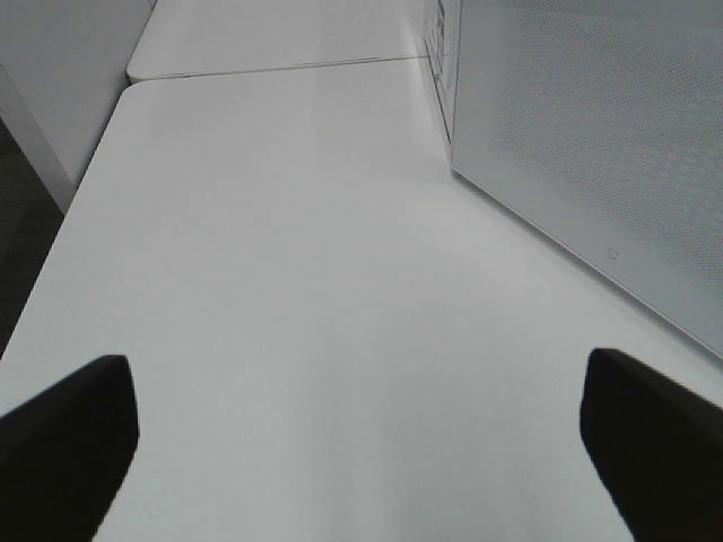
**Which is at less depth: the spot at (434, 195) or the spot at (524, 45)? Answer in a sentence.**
That's the spot at (524, 45).

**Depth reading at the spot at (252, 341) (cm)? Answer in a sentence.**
It's roughly 40.7 centimeters from the lens.

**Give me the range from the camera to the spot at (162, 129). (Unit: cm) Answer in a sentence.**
The depth is 60.0 centimeters.

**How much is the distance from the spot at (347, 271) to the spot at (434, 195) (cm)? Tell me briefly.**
About 11.4 centimeters apart.

